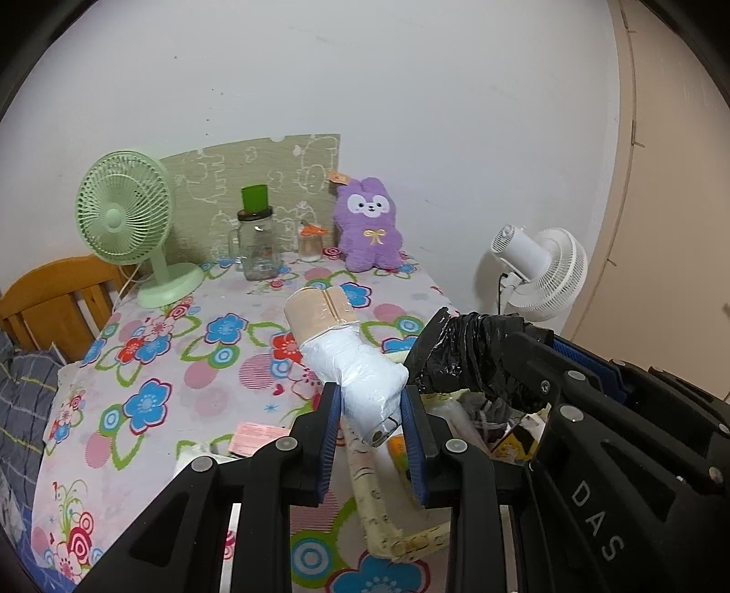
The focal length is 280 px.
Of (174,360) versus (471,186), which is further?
(471,186)

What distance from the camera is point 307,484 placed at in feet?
0.22

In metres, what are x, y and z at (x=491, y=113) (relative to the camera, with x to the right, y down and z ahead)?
(0.330, -0.551, 0.549)

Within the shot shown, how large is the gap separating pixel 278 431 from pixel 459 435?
0.18m

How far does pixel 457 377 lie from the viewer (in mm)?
150

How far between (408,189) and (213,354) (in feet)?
1.88

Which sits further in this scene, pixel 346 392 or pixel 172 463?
pixel 172 463

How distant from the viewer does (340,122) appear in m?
0.51

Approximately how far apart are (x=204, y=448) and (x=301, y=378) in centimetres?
15.1

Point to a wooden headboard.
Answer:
(50,297)

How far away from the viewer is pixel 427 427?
8.8 cm

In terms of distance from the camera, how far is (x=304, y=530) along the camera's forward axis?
0.19 m

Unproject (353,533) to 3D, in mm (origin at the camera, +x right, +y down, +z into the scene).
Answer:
(-13, 188, 193)

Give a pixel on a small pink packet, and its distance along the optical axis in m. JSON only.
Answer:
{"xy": [253, 438], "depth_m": 0.257}

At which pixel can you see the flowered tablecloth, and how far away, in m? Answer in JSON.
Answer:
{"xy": [151, 365], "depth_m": 0.333}

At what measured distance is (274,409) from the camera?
0.986 feet

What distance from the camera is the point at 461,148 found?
0.60m

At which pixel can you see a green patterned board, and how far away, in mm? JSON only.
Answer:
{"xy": [274, 169], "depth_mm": 543}

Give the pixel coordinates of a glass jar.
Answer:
(258, 249)

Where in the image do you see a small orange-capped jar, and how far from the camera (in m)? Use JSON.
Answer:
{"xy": [311, 242], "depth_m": 0.584}

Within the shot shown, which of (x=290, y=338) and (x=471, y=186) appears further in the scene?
(x=471, y=186)

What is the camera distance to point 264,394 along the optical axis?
1.041 feet

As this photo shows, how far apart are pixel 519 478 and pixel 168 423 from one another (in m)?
0.36
